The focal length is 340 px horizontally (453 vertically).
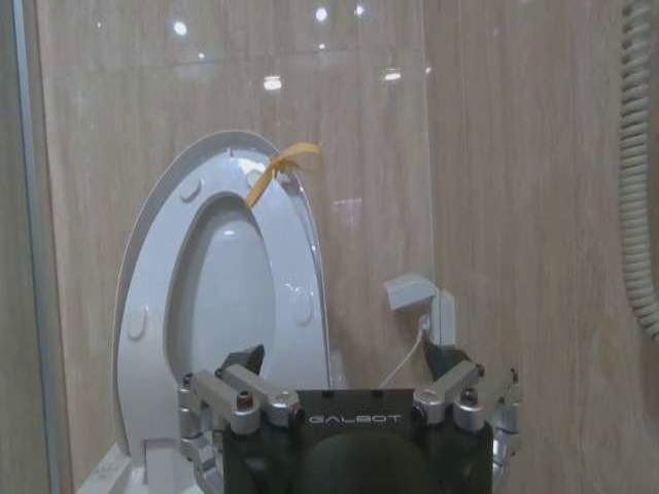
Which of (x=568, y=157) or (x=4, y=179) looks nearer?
(x=568, y=157)

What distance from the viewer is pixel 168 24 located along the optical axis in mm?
936

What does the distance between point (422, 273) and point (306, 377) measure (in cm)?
52.0

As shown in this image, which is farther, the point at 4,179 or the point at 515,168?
the point at 4,179

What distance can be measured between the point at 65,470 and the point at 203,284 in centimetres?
72.4

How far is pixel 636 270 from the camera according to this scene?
0.978 feet

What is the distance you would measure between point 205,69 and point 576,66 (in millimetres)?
872

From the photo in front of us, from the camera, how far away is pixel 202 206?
0.657 m

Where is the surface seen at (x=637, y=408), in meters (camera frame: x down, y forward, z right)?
(0.119, 0.332, 0.307)

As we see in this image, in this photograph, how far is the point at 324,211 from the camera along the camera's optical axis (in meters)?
0.972

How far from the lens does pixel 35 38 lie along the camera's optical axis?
3.074 ft

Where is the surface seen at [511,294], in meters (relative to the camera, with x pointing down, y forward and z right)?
(0.056, 0.557, 0.300)

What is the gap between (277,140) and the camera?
95.0cm

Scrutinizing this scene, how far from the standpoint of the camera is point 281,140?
95.1 cm

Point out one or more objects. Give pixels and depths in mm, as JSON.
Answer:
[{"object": "raised lid", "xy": [232, 289], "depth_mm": 668}]

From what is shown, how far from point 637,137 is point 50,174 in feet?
4.166

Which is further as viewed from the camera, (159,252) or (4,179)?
(4,179)

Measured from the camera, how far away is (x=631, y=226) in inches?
11.84
